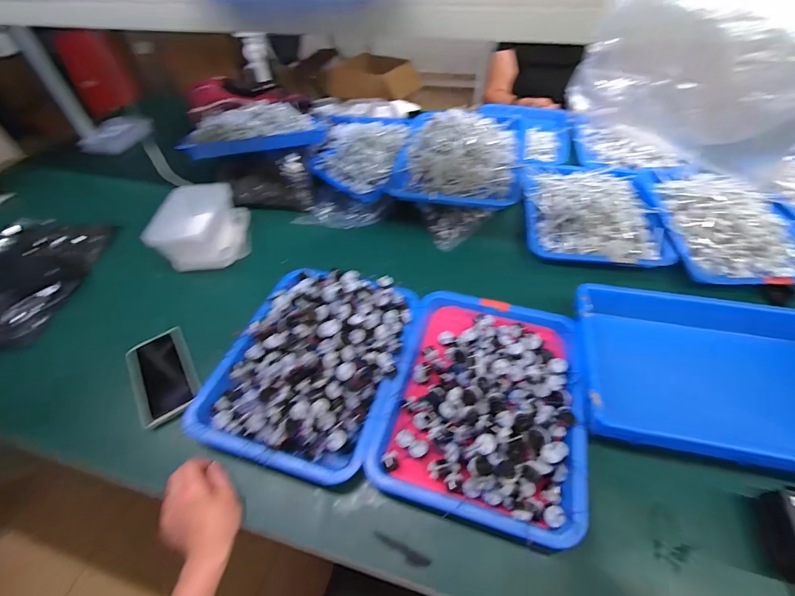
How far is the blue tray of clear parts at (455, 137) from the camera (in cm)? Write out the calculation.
Opposite edges: (387, 183), (520, 183)
True size ≈ 26.8 cm
Size in the image = 520 − 387 = 133 px
Focal length ≈ 360 px
Depth = focal length × true size / size in the image = 360 × 26.8 / 133 = 72.5 cm
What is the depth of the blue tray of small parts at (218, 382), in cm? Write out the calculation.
Opposite edges: (324, 271), (256, 463)
True size ≈ 30.4 cm
Size in the image = √((324 − 256)² + (463 − 271)²) = 204 px
Depth = focal length × true size / size in the image = 360 × 30.4 / 204 = 53.6 cm
